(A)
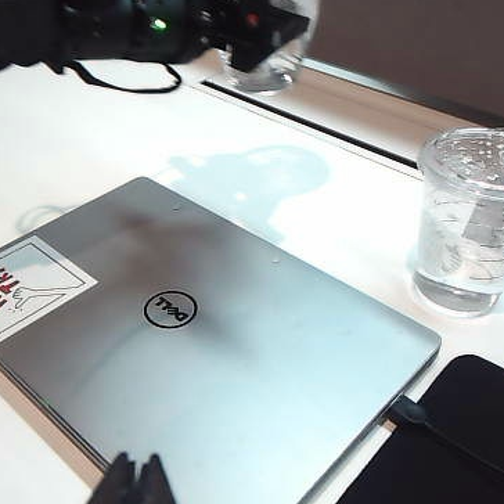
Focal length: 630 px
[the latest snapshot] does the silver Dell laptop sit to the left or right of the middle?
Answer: Left
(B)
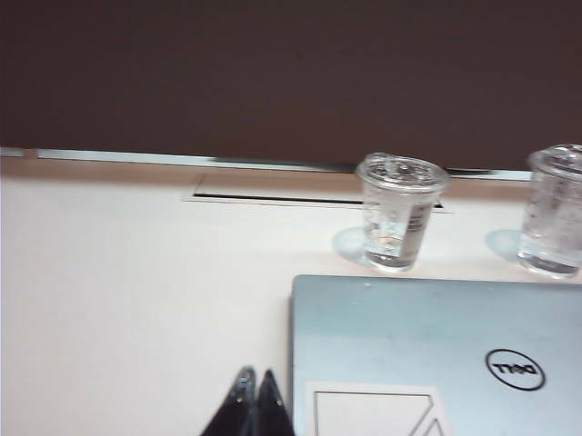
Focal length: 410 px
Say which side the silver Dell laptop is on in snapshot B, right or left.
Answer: Right
